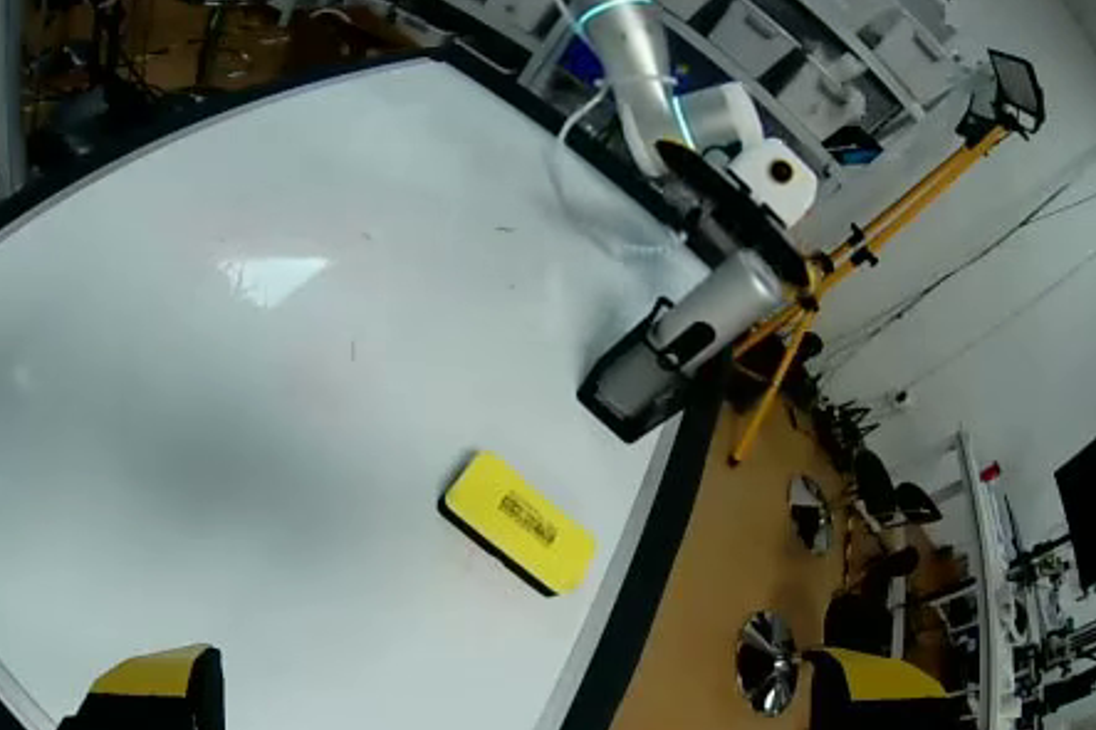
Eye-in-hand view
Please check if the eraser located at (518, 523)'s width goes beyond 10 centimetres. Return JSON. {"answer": false}
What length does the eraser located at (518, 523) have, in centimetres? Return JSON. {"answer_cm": 11.7}
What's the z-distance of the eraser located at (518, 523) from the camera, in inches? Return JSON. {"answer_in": 13.7}
